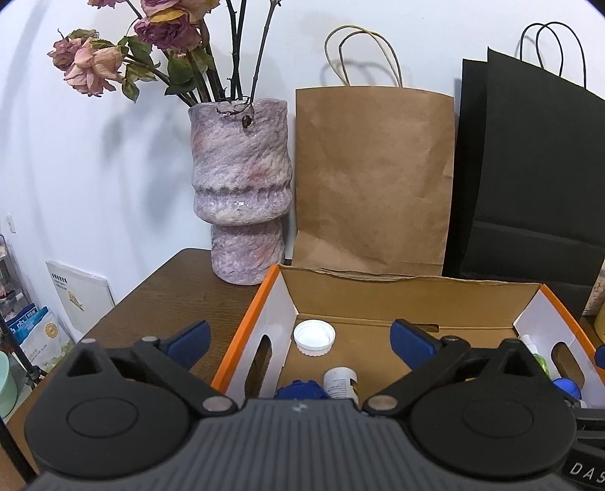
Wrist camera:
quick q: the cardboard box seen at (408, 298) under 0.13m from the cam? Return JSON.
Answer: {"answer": false}
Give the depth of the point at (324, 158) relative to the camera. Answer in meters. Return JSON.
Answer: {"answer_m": 0.348}
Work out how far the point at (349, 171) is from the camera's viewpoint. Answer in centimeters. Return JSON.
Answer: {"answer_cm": 33.9}
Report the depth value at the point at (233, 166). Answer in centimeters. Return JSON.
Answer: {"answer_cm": 30.1}
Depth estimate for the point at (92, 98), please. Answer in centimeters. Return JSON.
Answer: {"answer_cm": 43.2}
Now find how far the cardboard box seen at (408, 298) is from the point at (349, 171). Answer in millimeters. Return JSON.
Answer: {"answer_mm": 169}
